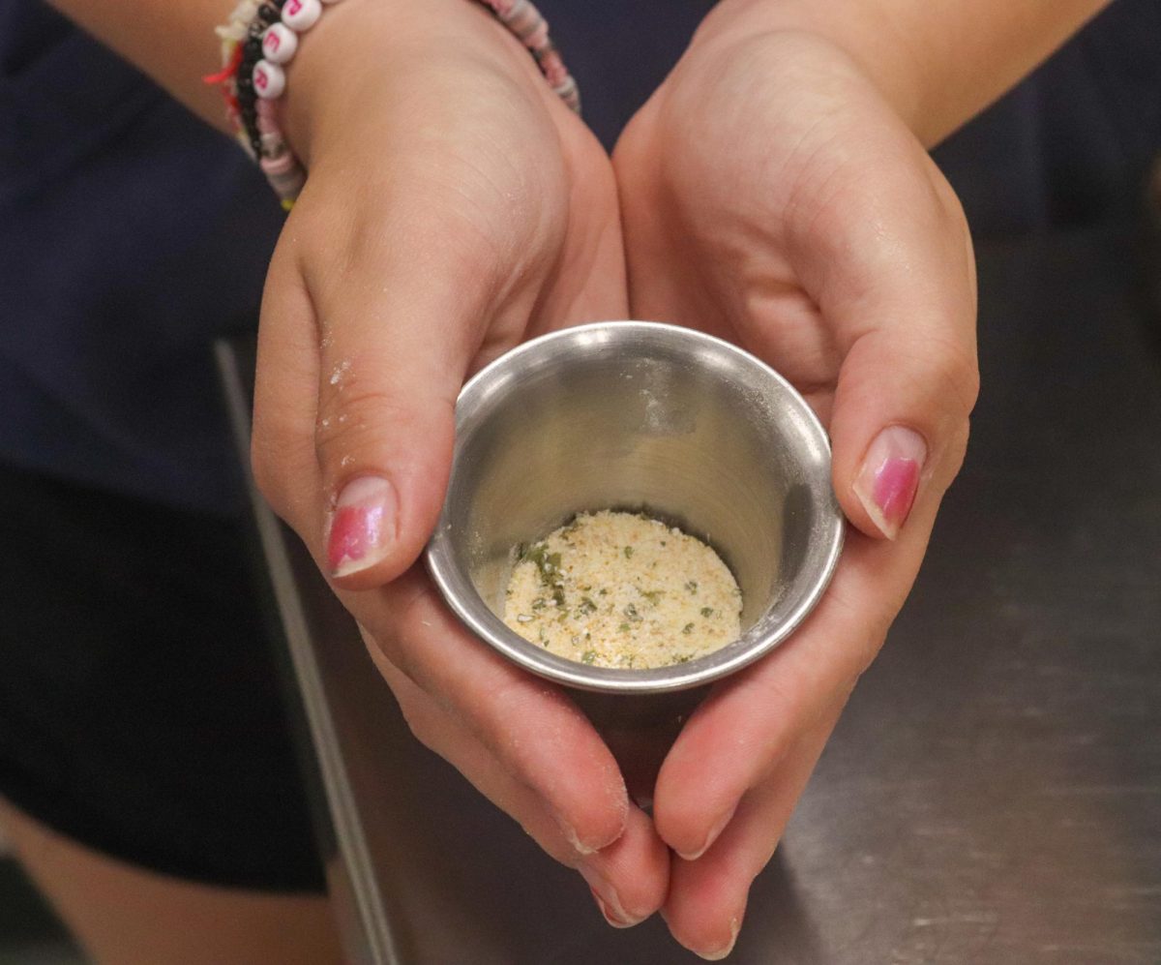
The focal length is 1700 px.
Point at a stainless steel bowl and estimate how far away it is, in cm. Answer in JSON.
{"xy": [654, 465], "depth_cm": 31.9}
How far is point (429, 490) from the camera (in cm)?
26.2
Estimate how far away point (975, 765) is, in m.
0.319
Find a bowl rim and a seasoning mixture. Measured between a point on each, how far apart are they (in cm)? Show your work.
Bowl rim: at (611, 676), depth ≈ 25.7 cm
Seasoning mixture: at (622, 592), depth ≈ 30.9 cm
Difference in the image plane ≈ 1.0 cm
Depth difference = 30.9 - 25.7 = 5.2 cm
Distance = sqrt(difference in the image plane^2 + depth difference^2) = sqrt(1.0^2 + 5.2^2) = 5.3 cm
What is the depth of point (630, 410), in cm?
30.8
